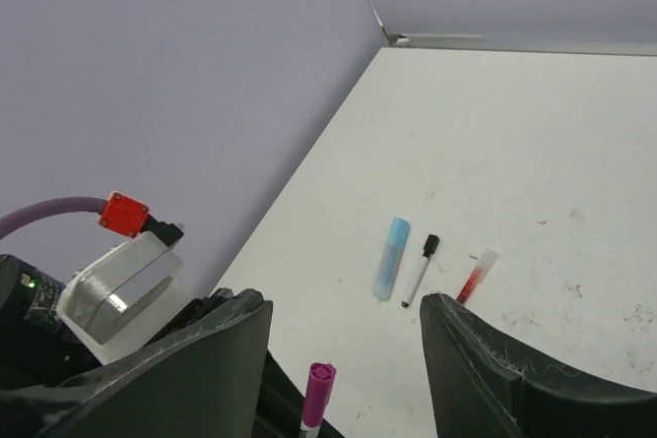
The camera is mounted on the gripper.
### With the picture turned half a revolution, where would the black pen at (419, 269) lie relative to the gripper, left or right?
Left.

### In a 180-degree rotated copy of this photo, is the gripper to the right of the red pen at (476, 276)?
Yes.

